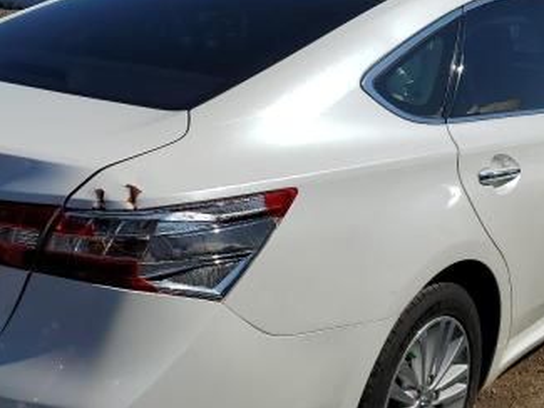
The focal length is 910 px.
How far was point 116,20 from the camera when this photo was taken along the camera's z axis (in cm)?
297

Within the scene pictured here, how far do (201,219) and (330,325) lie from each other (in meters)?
0.46

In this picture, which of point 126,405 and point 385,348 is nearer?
point 126,405

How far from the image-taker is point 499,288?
288cm

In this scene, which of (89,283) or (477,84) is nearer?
(89,283)

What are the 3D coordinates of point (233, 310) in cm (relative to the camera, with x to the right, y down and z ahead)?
(-8, 23, 197)

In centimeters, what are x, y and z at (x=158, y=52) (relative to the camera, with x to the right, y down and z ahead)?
(-33, -44, 268)

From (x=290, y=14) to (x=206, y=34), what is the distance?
0.26 meters

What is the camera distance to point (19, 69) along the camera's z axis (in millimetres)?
2603

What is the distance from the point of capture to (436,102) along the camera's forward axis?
8.96 feet

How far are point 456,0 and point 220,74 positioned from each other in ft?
3.17

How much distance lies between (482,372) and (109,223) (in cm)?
167

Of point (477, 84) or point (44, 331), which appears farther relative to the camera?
point (477, 84)

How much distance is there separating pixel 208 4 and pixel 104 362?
154 cm

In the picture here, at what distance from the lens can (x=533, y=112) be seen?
317cm

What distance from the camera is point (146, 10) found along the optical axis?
3.03 meters

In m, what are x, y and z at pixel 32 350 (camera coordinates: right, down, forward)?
(-0.50, 0.31, 1.89)

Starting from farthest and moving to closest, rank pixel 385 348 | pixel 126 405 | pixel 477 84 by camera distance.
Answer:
pixel 477 84, pixel 385 348, pixel 126 405

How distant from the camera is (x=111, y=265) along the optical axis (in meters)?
1.86

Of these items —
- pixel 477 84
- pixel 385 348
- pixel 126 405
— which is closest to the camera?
pixel 126 405

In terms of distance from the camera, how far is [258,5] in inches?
115

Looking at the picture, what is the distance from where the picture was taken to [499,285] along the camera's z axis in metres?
2.87

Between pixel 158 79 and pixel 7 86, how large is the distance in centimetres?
40
